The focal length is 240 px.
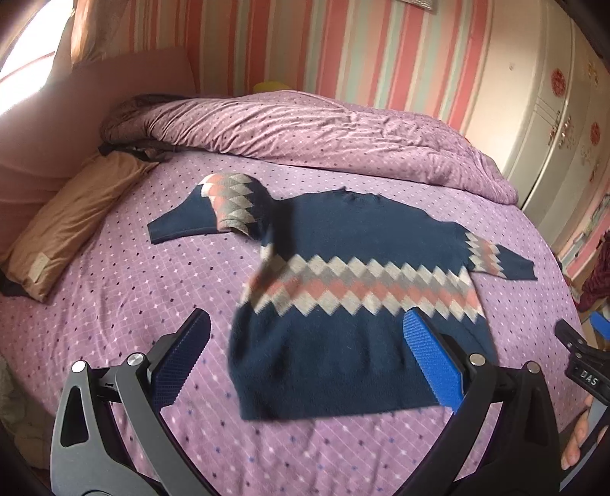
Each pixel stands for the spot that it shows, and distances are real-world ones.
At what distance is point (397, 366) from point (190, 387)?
338 mm

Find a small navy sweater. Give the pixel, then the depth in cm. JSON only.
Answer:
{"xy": [343, 275], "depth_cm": 48.2}

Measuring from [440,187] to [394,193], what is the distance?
282 mm

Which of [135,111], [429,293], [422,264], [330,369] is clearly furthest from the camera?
[135,111]

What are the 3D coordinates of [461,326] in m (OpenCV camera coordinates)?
(0.334, 0.173, 0.401)

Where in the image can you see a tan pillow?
(73, 221)

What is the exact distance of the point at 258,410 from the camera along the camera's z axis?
10.47 inches

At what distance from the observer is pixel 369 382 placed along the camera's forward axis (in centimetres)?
32.1

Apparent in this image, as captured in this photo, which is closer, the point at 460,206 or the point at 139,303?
the point at 139,303

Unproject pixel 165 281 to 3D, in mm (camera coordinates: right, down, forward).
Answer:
(-288, 74, 425)

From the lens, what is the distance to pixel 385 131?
874 mm

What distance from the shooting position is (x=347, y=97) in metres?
1.431

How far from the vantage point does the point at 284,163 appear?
81.9 centimetres

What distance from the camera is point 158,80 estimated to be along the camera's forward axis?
3.159 feet

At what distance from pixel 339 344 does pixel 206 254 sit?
1.104 feet

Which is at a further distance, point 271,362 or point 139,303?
point 139,303

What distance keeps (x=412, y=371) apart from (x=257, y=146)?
2.633 feet

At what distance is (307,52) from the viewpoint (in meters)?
1.219

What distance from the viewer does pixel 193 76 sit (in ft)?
4.369
